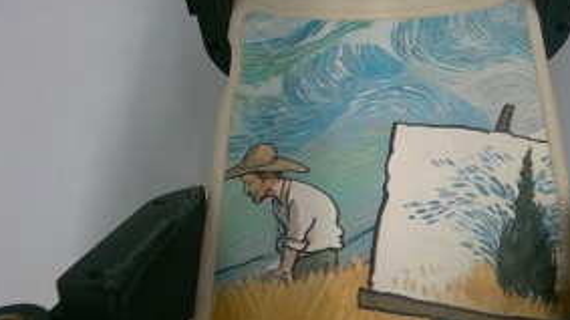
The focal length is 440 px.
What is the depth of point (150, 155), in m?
0.227
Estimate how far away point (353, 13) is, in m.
0.095
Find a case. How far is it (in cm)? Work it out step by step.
Pixel: (377, 192)
Opposite edges: (212, 183), (566, 183)
Span in the image = 566 - 212 = 354 px
Real span ≈ 6.7 cm
Depth = focal length * real span / span in the image = 440 * 6.7 / 354 = 8.3 cm
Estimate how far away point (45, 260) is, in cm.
21.3
